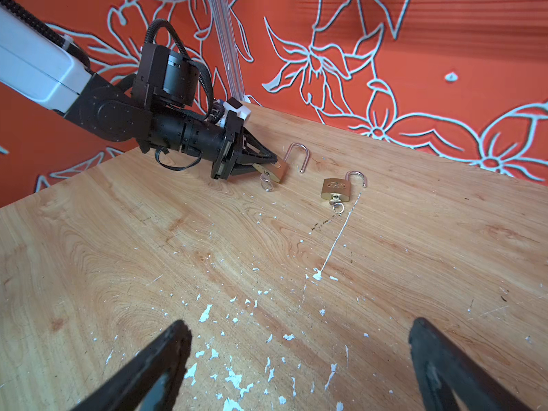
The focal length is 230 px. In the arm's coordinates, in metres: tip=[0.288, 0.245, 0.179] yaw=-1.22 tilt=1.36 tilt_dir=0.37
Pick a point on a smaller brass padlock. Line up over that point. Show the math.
Smaller brass padlock: pixel (336, 187)
Where the gripper would land: below the image
Gap right in the image: about 0.057 m
Gap up in the image: about 0.281 m
Image right, in the arm's axes = (cos(yaw), sin(yaw)) = (cos(-1.22), sin(-1.22)) = (0.344, -0.939)
Image up, in the arm's axes = (-sin(yaw), cos(yaw)) = (0.939, 0.344)
Move = gap right * image right + gap up * image up = 0.057 * (0.344, -0.939) + 0.281 * (0.939, 0.344) = (0.283, 0.043) m
Target = tip + move = (0.288, 0.245) + (0.283, 0.043) = (0.571, 0.288) m
Distance to move = sqrt(0.283^2 + 0.043^2) = 0.286 m
Lined up already (within 0.02 m)? 0.286 >= 0.02, so no
